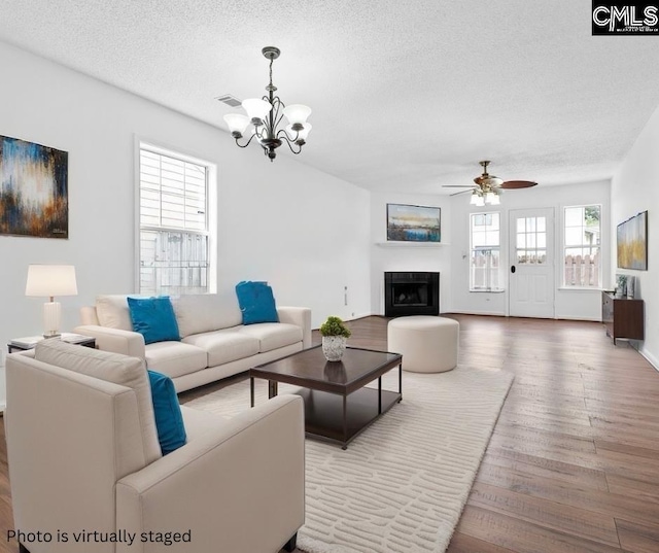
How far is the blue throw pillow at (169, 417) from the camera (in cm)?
124.6
